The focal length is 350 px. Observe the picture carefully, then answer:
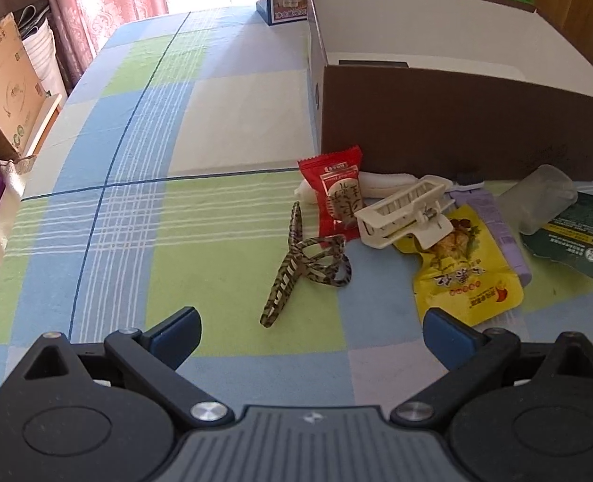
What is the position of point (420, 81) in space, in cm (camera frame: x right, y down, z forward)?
(8.6, -11.1, 21.7)

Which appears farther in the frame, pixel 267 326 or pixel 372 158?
pixel 372 158

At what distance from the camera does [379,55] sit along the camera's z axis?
1.412 ft

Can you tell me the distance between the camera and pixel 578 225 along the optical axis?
0.247 metres

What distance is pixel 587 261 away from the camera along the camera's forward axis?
221 millimetres

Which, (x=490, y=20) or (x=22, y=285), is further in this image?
(x=490, y=20)

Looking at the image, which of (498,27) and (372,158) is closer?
(372,158)

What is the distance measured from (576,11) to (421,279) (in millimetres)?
913

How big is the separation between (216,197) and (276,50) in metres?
0.271

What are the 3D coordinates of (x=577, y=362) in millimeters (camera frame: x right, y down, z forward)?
(75, 34, 68)

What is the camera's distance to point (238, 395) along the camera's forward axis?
21.6 cm

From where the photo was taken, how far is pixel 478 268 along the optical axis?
24.1cm

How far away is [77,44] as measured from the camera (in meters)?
1.139

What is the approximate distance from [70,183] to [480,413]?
0.404 m

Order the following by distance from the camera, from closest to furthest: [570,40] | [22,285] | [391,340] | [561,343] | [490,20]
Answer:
1. [561,343]
2. [391,340]
3. [22,285]
4. [570,40]
5. [490,20]

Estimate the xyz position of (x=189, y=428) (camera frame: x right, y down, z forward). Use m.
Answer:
(-0.021, 0.037, 0.060)

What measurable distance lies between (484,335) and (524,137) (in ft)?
0.820

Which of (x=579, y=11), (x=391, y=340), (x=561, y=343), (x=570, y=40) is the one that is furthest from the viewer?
(x=579, y=11)

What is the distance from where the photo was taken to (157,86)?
41.2 centimetres

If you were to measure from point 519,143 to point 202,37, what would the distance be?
0.480 m

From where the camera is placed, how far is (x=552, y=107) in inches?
8.79

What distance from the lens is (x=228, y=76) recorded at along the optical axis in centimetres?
41.4

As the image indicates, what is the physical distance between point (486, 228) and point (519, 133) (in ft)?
0.312
